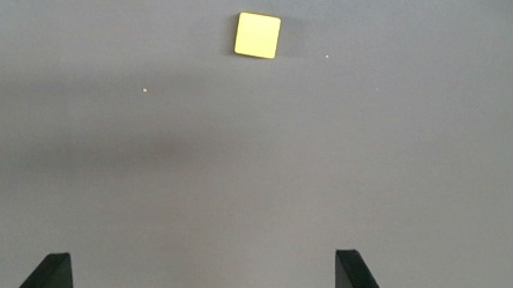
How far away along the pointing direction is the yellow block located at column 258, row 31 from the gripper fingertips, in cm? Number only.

40.0

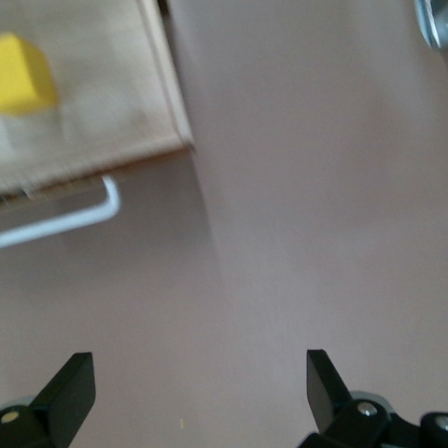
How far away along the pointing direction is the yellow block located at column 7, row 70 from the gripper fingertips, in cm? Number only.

13.9

